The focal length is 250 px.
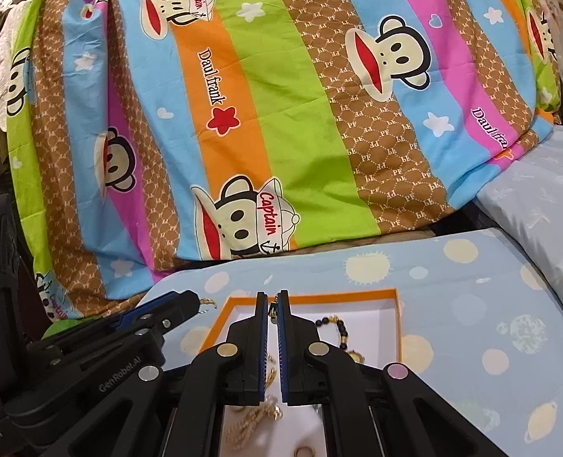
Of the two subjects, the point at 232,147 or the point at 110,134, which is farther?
the point at 110,134

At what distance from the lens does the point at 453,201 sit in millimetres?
342

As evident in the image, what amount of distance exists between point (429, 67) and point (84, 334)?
0.666 meters

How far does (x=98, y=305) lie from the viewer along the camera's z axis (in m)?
0.512

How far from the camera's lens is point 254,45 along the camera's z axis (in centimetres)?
44.4

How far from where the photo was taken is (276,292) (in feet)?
1.121

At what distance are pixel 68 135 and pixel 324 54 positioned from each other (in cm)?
60.9

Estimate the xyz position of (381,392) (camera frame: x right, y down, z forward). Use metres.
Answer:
(0.031, 0.049, 0.060)

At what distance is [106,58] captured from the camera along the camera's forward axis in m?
0.429

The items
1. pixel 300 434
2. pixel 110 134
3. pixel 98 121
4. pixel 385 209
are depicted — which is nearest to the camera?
pixel 300 434

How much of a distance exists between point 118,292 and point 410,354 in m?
0.652

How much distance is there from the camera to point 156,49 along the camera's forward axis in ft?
1.476

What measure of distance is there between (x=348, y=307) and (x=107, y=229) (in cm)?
58.4

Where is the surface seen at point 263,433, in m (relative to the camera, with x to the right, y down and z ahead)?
(-0.014, 0.183, 0.171)

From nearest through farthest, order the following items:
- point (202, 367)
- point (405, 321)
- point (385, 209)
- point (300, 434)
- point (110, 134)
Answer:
point (202, 367), point (300, 434), point (405, 321), point (385, 209), point (110, 134)

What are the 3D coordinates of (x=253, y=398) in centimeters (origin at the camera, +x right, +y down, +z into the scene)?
(-0.8, 5.0, 6.2)

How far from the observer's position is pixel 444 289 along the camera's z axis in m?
0.242

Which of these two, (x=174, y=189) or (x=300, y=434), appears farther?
(x=174, y=189)

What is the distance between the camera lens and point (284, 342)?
8.4 centimetres

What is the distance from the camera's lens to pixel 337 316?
0.887ft

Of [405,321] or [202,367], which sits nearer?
[202,367]

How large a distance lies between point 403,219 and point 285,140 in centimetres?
26.3

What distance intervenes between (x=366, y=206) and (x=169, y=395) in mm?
432
